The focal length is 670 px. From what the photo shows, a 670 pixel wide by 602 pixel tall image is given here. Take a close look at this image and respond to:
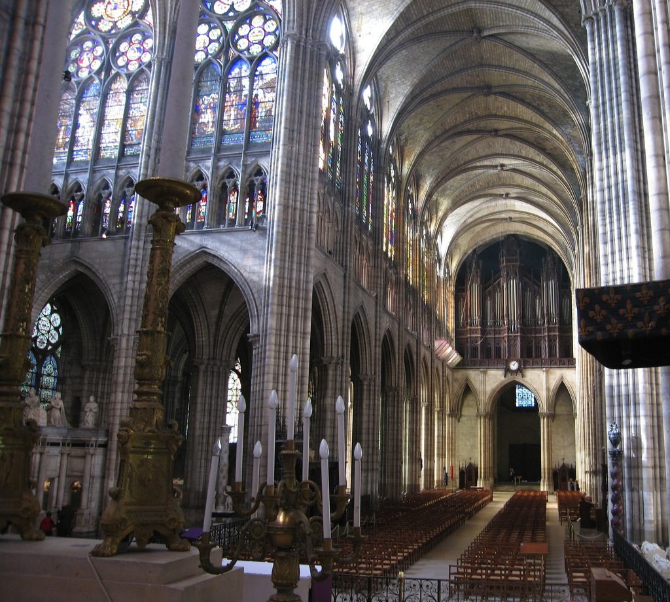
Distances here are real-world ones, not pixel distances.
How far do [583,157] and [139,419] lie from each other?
31457 millimetres

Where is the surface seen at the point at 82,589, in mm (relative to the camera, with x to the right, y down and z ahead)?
(-1345, 1537, 3539)

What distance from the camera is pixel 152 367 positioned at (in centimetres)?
434

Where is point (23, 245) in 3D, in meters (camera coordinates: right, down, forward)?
(-2.43, -0.44, 5.19)

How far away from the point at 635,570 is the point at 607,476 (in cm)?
1067

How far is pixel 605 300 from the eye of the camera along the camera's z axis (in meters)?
6.42

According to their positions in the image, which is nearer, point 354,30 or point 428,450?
point 354,30

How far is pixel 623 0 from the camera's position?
15828mm

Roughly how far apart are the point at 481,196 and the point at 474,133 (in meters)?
8.33

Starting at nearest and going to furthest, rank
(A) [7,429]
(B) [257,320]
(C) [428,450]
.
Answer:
1. (A) [7,429]
2. (B) [257,320]
3. (C) [428,450]

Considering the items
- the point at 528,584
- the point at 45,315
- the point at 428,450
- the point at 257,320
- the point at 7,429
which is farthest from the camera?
the point at 428,450

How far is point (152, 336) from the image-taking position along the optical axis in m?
4.41

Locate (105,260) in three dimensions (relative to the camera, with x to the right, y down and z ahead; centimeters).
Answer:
(-728, -130, 2111)

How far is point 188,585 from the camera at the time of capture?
3.54m

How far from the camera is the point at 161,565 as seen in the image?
3.51 metres

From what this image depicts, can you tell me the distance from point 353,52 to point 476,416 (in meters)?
31.3

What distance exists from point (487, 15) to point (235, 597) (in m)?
27.5

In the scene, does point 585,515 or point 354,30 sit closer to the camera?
point 585,515

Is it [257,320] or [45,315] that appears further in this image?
[45,315]

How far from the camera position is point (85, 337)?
24.0 metres

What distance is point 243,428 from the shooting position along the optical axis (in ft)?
13.8

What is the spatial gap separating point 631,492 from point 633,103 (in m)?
8.83

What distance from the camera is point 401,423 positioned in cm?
3250
